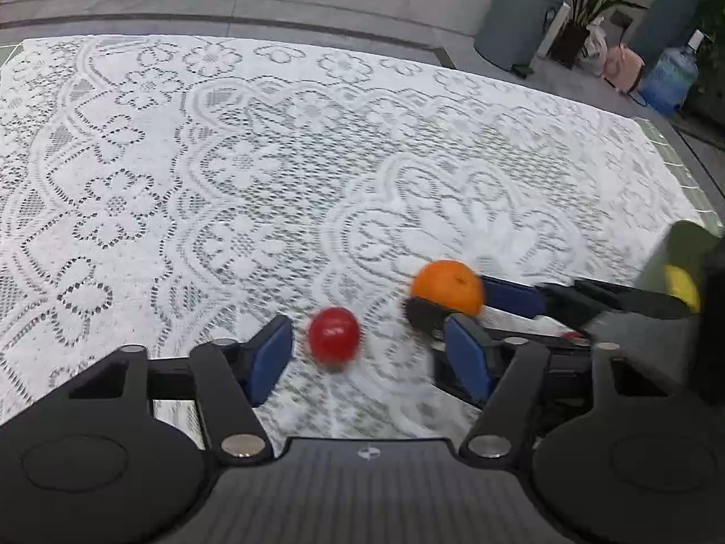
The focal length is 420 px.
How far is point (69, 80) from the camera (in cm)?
31.3
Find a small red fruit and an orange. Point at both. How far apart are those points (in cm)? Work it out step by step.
Small red fruit: at (332, 334), depth ≈ 21.7 cm
Orange: at (448, 283), depth ≈ 24.2 cm
Gap in the image plane ≈ 7.0 cm
Depth gap = 24.2 - 21.7 = 2.5 cm
Total distance = √(gap in the image plane² + depth gap²) = √(7.0² + 2.5²) = 7.4 cm
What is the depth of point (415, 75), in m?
0.464
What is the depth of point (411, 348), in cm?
25.0
